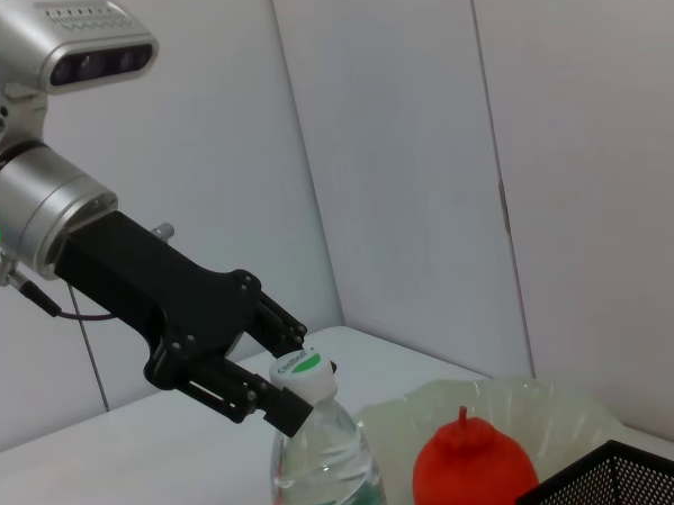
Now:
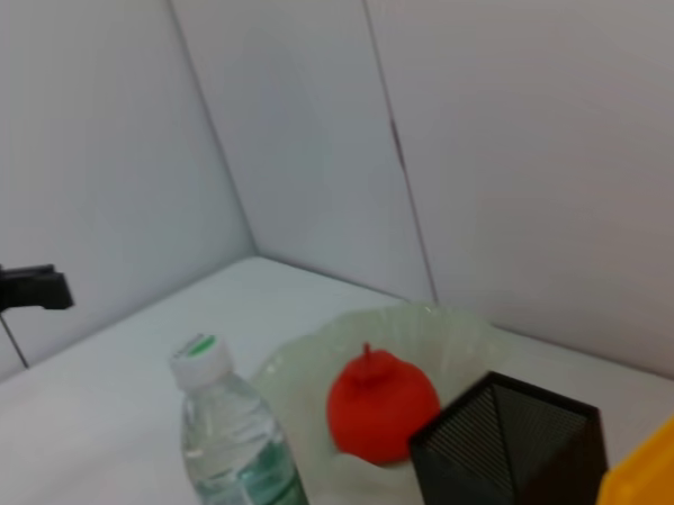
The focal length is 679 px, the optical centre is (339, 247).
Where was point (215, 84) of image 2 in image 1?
[325, 154]
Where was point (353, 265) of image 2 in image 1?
[445, 342]
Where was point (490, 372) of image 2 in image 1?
[610, 441]
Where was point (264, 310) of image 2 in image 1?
[348, 378]
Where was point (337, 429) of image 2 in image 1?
[424, 496]
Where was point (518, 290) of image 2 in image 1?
[629, 378]
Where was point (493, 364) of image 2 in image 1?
hidden
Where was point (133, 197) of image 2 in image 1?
[233, 253]
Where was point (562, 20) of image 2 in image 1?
out of view
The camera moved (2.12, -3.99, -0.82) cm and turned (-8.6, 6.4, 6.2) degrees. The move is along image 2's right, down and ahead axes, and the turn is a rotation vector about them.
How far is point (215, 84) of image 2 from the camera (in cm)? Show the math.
Same point in image 1: (325, 154)
Lens distortion: small
Corrected for the turn = (325, 154) rotated by (8.6, -6.4, -6.2) degrees = (231, 52)
Disparity in y = 52 - 84 = -32 px
Pixels from centre = 52 - 247 = -195 px
Depth = (focal length * move down - pixels from centre * move ahead) / disparity = (679 * (-3.99) - (-195) * (-0.82)) / (-32) = (-2709.21 - 159.9) / (-32) = -2869.11 / (-32) = 89.7 cm
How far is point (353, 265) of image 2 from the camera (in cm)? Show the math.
Same point in image 1: (445, 342)
Lens distortion: small
Corrected for the turn = (445, 342) rotated by (8.6, -6.4, -6.2) degrees = (372, 231)
Disparity in y = 231 - 265 = -34 px
Pixels from centre = 231 - 247 = -16 px
Depth = (focal length * move down - pixels from centre * move ahead) / disparity = (679 * (-3.99) - (-16) * (-0.82)) / (-34) = (-2709.21 - 13.12) / (-34) = -2722.33 / (-34) = 80.1 cm
